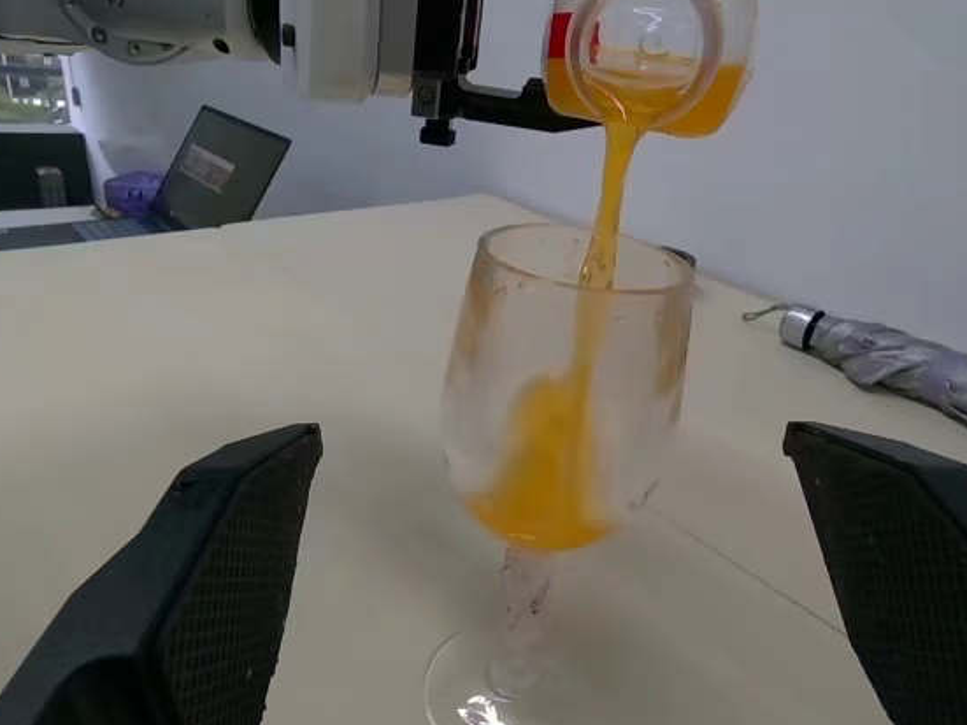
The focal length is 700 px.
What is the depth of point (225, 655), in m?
0.069
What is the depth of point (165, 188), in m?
1.156
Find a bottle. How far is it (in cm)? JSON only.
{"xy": [651, 35], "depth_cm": 18.4}
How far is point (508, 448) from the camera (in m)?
0.205
